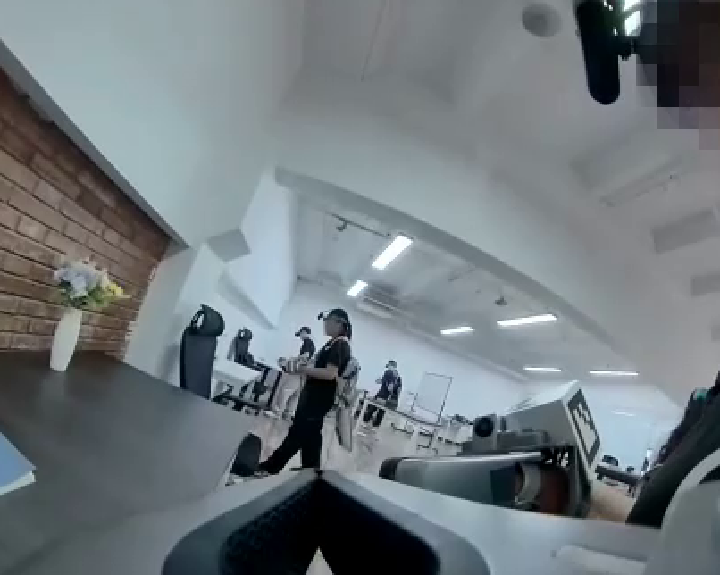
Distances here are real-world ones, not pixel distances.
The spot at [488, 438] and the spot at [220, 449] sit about 27.7 inches from each other.
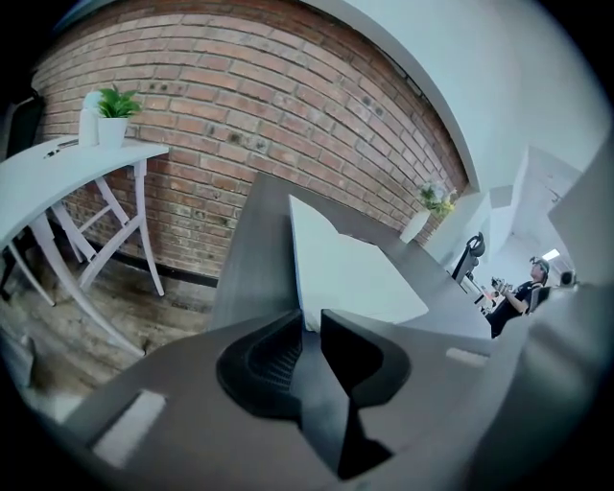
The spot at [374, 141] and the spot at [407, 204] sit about 17.7 inches from each other.
